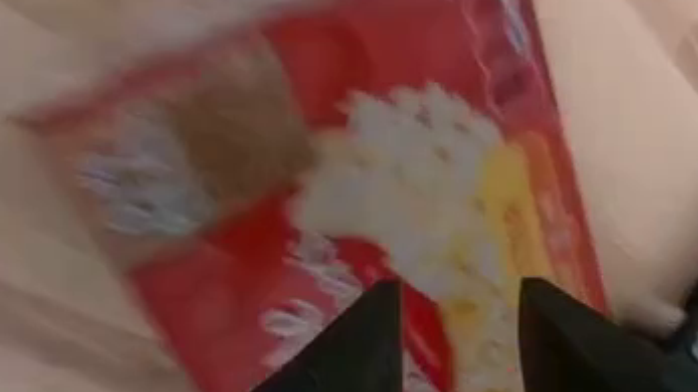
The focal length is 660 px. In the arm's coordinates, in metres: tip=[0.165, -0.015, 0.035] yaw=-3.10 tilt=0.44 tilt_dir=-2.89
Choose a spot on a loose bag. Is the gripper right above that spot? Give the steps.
Loose bag: at (371, 157)
Going straight down, the gripper lands at: (394, 243)
Error right in the picture ~ -0.005 m
Error up in the picture ~ 0.018 m
Picture right, in the arm's axes = (cos(yaw), sin(yaw)) = (cos(-3.10), sin(-3.10)) = (-0.999, -0.042)
Picture up, in the arm's axes = (-sin(yaw), cos(yaw)) = (0.042, -0.999)
Move = error right * picture right + error up * picture up = -0.005 * (-0.999, -0.042) + 0.018 * (0.042, -0.999) = (0.006, -0.018) m
New position = tip + move = (0.165, -0.015) + (0.006, -0.018) = (0.171, -0.033) m
Distance to move = sqrt(0.006**2 + (-0.018)**2) = 0.019 m
Lined up (within 0.02 m)? 0.019 < 0.02, so yes
